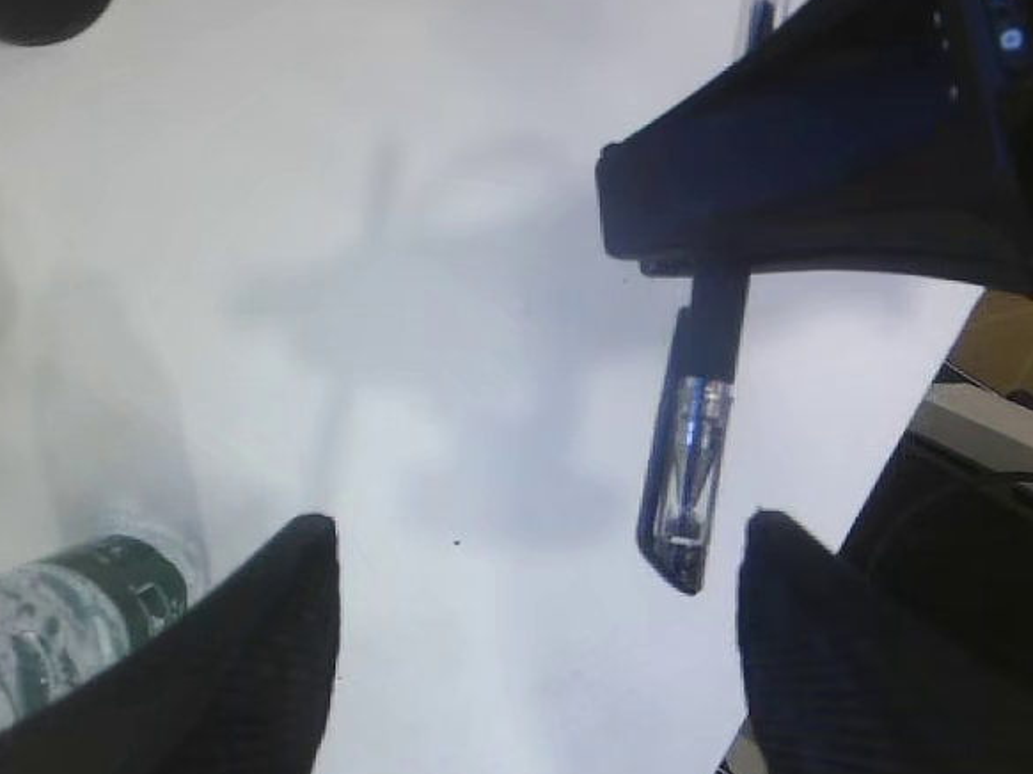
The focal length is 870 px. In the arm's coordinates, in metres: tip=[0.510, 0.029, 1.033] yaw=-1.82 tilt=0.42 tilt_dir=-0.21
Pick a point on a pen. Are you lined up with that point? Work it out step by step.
Pen: pixel (694, 464)
Spot straight below the gripper: (540, 452)
Gap right in the image ≈ 0.029 m
Gap up in the image ≈ 0.012 m
Image right, in the arm's axes = (cos(yaw), sin(yaw)) = (cos(-1.82), sin(-1.82)) = (-0.247, -0.969)
Image up, in the arm's axes = (-sin(yaw), cos(yaw)) = (0.969, -0.247)
Move = gap right × image right + gap up × image up = 0.029 × (-0.247, -0.969) + 0.012 × (0.969, -0.247) = (0.004, -0.031) m
Goal = tip + move = (0.510, 0.029) + (0.004, -0.031) = (0.514, -0.002) m
Distance to move = √(0.004² + (-0.031)²) = 0.031 m
Lined up (within 0.02 m)? 0.031 ≥ 0.02, so no
